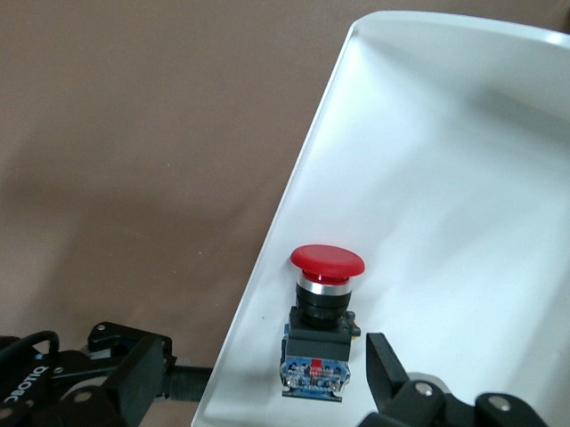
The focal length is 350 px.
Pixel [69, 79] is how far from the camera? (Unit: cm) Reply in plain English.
Looks like 33.6 cm.
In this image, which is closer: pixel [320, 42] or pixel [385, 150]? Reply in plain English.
Pixel [385, 150] is nearer the lens.
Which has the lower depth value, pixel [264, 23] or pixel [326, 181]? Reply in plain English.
Pixel [326, 181], I think.
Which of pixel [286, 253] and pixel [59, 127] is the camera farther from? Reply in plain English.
Pixel [59, 127] lies farther out.
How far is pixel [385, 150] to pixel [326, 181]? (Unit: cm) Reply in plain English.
About 3.8 cm, straight-line.
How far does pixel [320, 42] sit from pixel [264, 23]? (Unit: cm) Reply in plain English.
Around 5.5 cm.
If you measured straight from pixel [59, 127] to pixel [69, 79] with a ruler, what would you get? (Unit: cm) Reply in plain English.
The distance is about 4.9 cm.
